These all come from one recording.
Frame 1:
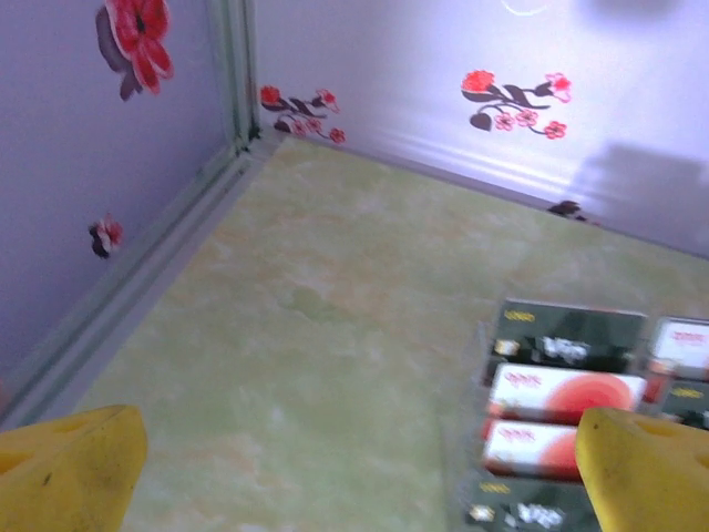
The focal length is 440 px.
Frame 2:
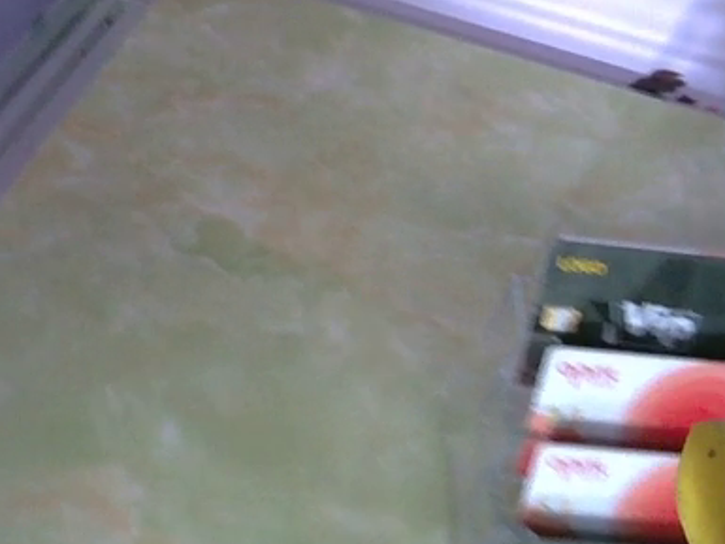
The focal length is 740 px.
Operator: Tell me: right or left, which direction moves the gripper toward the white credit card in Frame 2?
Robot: Right.
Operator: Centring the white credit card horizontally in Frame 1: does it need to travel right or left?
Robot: Left.
